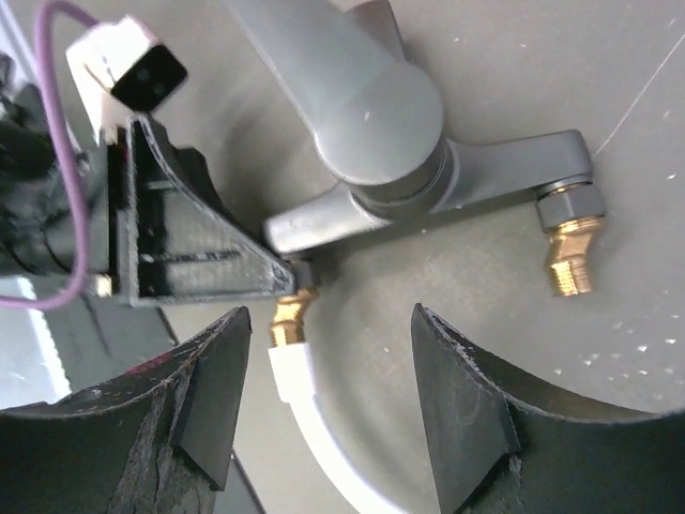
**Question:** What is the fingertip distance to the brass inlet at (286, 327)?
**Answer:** 82 mm

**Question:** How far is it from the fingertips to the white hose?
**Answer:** 83 mm

